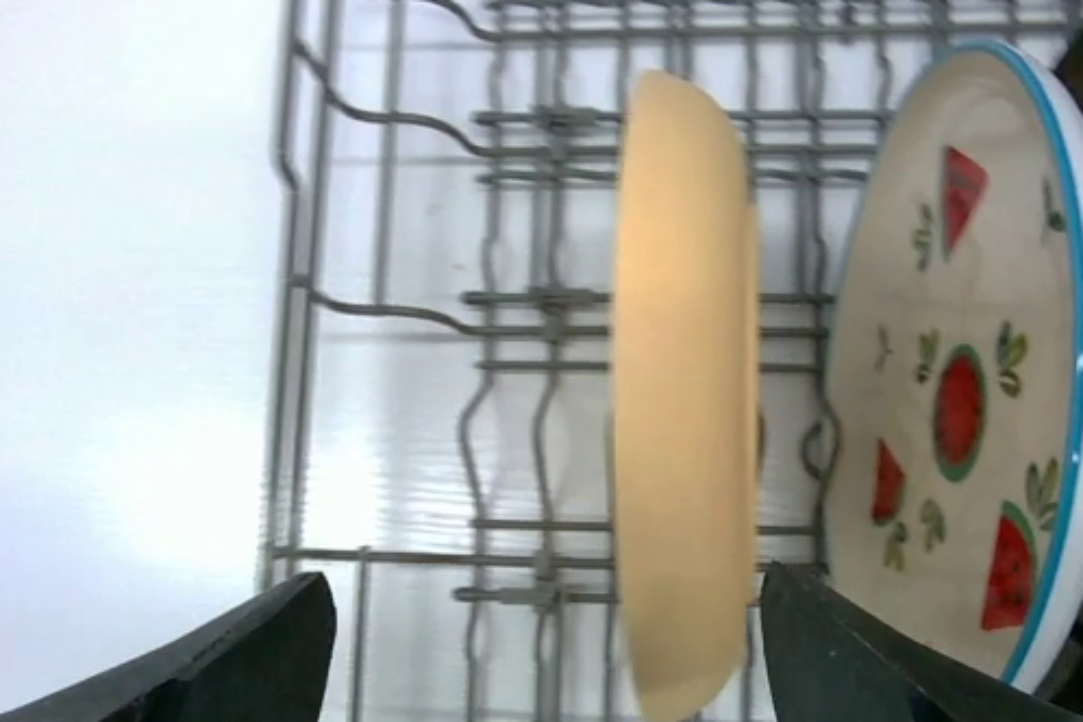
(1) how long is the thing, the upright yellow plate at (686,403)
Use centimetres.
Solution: 16.8 centimetres
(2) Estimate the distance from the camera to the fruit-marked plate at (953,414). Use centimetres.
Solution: 26.3 centimetres
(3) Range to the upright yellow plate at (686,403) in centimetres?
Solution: 19.1 centimetres
